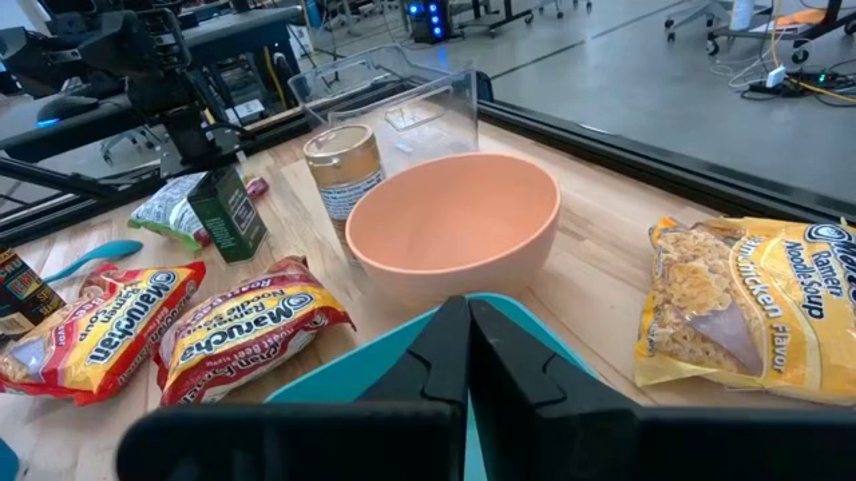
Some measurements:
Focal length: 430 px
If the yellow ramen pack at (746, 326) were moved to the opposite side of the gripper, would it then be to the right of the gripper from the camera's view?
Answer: no
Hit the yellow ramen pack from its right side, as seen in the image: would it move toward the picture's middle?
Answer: yes
